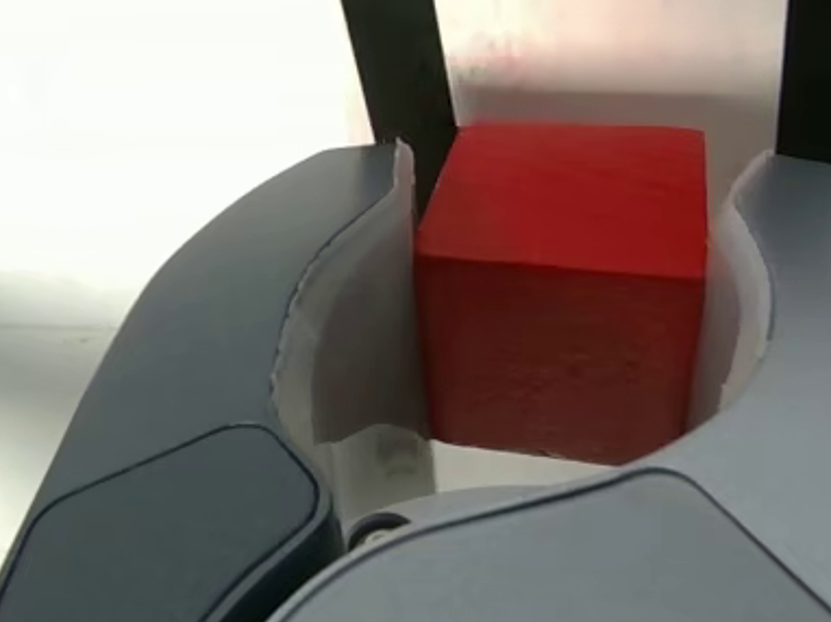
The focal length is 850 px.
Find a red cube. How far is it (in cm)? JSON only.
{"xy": [560, 279], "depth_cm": 11.3}
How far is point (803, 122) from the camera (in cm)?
15.8
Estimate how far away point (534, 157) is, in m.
0.14
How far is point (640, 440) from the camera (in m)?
0.12
